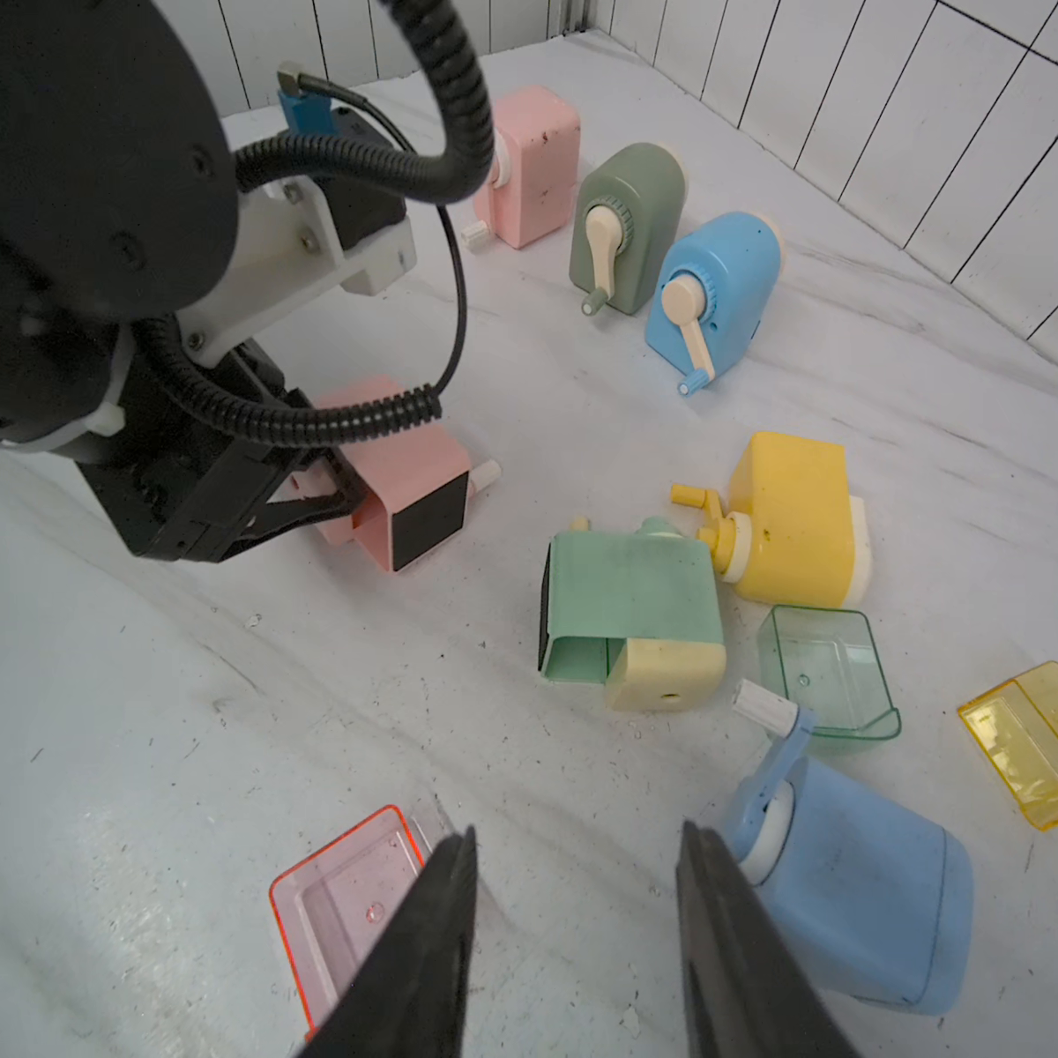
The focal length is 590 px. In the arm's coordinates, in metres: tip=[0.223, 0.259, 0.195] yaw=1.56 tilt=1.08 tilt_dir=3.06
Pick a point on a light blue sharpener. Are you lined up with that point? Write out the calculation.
Light blue sharpener: at (855, 890)
Going straight down, the gripper lands at: (522, 930)
Gap right in the image ≈ 0.103 m
Gap up in the image ≈ 0.008 m
Image right, in the arm's axes = (cos(yaw), sin(yaw)) = (cos(1.56), sin(1.56)) = (0.011, 1.000)
Image up, in the arm's axes = (-sin(yaw), cos(yaw)) = (-1.000, 0.011)
Move = gap right × image right + gap up × image up = 0.103 × (0.011, 1.000) + 0.008 × (-1.000, 0.011) = (-0.007, 0.103) m
Goal = tip + move = (0.223, 0.259) + (-0.007, 0.103) = (0.216, 0.362) m
Length of the move = √((-0.007)² + 0.103²) = 0.103 m
Lined up (within 0.02 m)? 0.103 ≥ 0.02, so no
